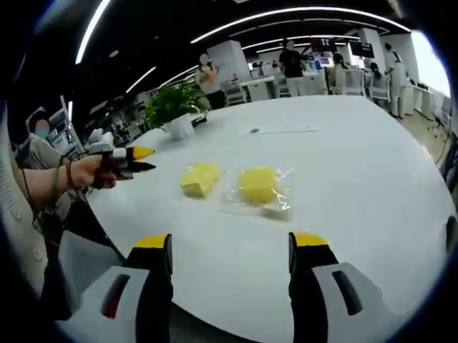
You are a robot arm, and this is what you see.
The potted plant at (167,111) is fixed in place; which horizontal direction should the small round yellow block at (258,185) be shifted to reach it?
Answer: left
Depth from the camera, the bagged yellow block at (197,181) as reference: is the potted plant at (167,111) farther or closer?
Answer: farther
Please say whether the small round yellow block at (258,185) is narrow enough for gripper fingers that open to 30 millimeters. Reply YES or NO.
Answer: NO
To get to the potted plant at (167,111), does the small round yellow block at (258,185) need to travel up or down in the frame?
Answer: up
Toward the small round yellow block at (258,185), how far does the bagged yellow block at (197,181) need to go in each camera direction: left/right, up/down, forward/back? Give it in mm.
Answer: 133 millimeters right, 1 millimeter down and 70 millimeters back
